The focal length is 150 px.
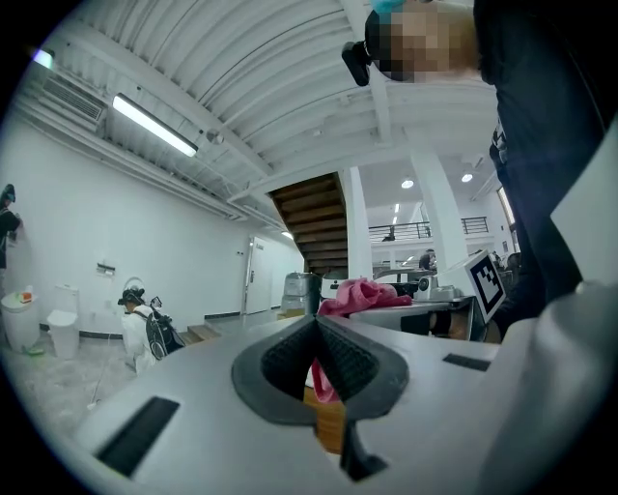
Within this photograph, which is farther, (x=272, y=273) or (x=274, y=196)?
(x=272, y=273)

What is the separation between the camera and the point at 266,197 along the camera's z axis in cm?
256.9

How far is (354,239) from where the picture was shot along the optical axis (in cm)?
157.2

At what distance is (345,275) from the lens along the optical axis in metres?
2.194

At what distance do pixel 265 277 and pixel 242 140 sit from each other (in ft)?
11.313

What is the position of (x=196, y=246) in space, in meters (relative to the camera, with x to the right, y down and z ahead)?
(-2.275, 0.051, 2.427)

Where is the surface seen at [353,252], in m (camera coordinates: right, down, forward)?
(0.453, 0.102, 1.546)

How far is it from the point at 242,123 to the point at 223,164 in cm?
87.3

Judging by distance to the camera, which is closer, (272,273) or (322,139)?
(322,139)

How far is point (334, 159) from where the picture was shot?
1667 millimetres

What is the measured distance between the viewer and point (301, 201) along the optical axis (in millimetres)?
2592

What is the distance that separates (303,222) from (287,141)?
1.599m

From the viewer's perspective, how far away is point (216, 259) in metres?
2.823

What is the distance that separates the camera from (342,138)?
5.331 ft

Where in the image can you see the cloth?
(359, 294)

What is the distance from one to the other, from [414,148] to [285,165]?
1737 millimetres

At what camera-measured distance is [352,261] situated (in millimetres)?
1530
